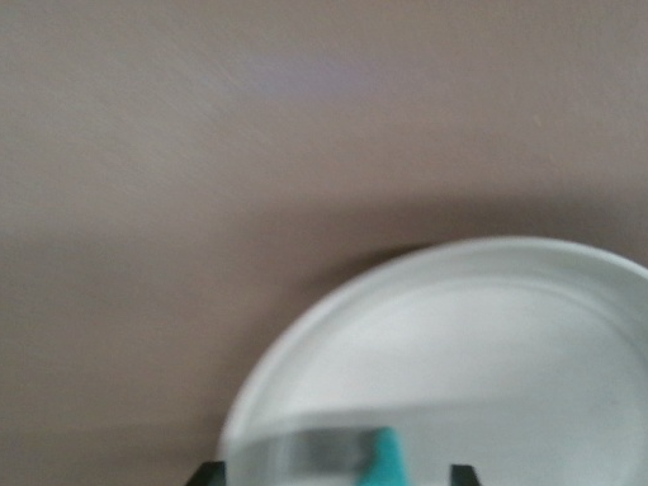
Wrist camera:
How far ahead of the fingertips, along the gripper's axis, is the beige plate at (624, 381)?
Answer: Approximately 2.7 cm
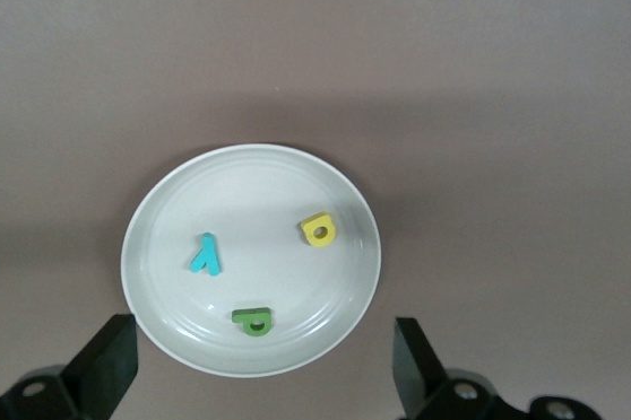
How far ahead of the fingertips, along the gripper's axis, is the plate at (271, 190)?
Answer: Approximately 18.1 cm
